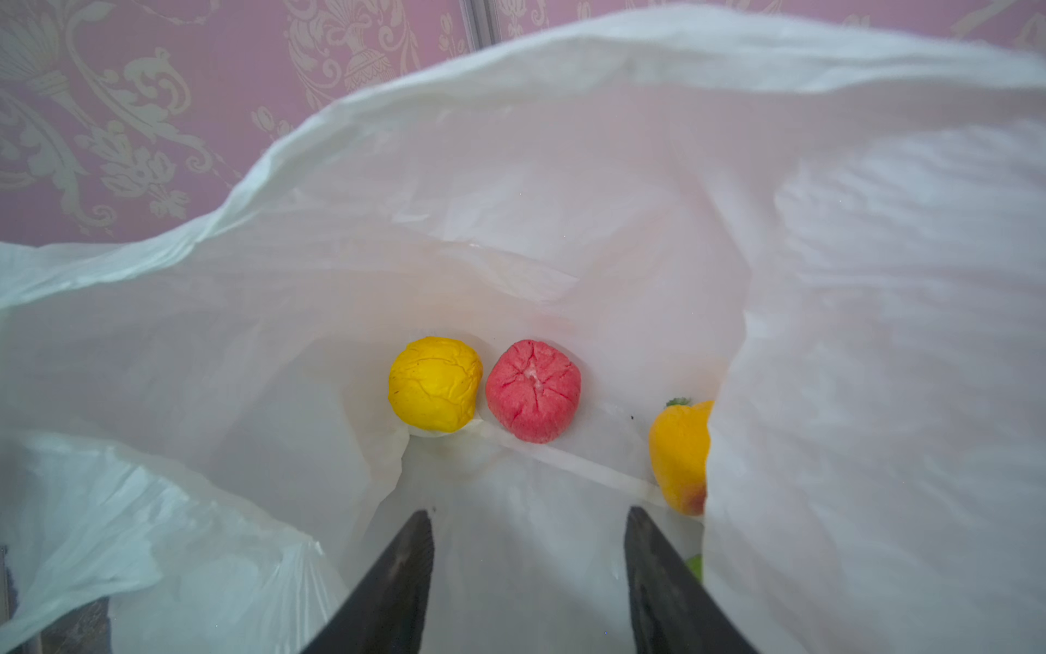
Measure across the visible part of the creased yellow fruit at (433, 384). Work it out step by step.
Actual span ≈ 6.8 cm
Endpoints: (425, 429), (443, 338)
Apparent span = √((443 - 425)² + (429 - 338)²) = 93 px
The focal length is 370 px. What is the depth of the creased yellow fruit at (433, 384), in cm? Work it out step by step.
Distance from the camera = focal length × actual span / apparent span = 370 × 6.8 / 93 = 27.1 cm
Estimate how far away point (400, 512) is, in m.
0.28
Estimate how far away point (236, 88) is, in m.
0.40
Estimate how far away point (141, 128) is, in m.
0.36
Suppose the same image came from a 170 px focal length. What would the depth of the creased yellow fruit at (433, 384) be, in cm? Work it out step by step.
Distance from the camera = focal length × actual span / apparent span = 170 × 6.8 / 93 = 12.4 cm
